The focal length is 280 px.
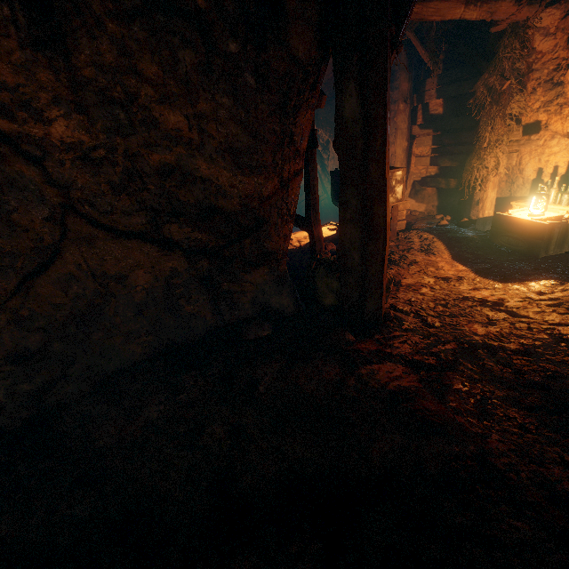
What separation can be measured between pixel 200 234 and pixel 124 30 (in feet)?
5.90

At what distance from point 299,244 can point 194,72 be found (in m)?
4.77

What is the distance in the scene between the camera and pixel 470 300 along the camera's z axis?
12.6 feet

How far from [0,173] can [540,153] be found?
830 cm

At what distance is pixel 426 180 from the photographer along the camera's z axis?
25.6 ft

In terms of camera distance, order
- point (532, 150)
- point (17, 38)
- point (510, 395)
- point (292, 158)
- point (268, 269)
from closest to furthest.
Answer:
point (17, 38)
point (510, 395)
point (292, 158)
point (268, 269)
point (532, 150)

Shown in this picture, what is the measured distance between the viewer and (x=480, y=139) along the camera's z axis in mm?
5844

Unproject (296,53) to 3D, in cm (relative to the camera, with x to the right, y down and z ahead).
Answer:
(12, -223, 276)

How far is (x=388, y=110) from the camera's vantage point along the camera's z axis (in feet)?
8.79

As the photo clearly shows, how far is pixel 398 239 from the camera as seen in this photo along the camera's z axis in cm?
641

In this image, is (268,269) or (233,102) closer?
(233,102)

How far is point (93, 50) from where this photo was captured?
226cm

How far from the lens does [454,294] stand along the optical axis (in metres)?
4.09

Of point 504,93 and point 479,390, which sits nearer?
point 479,390

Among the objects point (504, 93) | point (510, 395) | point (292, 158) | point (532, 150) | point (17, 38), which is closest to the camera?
point (17, 38)

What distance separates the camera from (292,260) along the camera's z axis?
610 centimetres

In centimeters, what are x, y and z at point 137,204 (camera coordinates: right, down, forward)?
(-149, -80, 288)

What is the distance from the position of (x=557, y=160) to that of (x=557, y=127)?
603 mm

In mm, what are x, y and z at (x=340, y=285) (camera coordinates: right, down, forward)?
(761, 18, 3895)

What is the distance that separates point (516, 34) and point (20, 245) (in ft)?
26.2

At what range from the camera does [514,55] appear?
5039 mm

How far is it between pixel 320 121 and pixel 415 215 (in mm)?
5737

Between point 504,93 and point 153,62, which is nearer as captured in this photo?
point 153,62
